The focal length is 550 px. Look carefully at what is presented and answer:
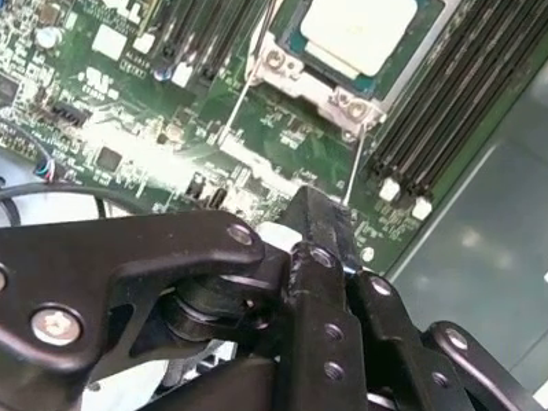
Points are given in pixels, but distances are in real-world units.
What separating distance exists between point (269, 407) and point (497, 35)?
0.25 meters

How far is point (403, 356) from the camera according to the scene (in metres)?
0.10

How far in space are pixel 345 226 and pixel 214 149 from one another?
14.4 cm

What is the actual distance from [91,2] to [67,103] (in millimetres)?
50

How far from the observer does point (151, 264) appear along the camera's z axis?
9.1 cm

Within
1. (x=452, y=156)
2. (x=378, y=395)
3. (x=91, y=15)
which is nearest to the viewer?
(x=378, y=395)

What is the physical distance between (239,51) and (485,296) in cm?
16.0

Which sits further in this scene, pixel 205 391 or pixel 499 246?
pixel 499 246

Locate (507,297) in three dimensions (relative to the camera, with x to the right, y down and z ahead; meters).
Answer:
(0.092, 0.036, 0.210)

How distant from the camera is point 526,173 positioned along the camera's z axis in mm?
243

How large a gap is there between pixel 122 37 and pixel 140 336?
20.0cm

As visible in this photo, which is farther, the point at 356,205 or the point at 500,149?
the point at 356,205

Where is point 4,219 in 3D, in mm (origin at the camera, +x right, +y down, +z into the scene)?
(-154, 8, 312)

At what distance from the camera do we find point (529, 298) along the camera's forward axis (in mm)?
199

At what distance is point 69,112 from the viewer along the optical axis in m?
0.28

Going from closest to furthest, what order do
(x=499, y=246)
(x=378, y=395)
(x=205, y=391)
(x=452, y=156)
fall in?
1. (x=205, y=391)
2. (x=378, y=395)
3. (x=499, y=246)
4. (x=452, y=156)

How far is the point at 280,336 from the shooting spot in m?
0.09

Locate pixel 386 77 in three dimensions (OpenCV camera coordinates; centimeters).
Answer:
(5.6, -6.3, 27.3)

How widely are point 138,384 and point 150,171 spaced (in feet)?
0.36

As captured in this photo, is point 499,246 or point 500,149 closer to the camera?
point 499,246

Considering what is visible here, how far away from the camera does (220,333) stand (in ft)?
0.36

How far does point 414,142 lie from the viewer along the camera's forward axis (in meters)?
0.28

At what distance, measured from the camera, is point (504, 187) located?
0.832 feet
